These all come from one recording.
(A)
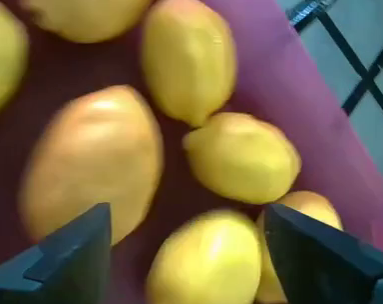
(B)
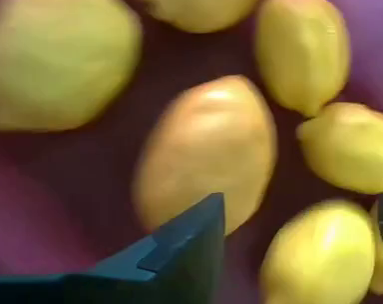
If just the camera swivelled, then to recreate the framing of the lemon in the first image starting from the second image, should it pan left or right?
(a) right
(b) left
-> a
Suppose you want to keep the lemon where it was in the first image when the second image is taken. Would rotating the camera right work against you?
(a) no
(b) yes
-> a
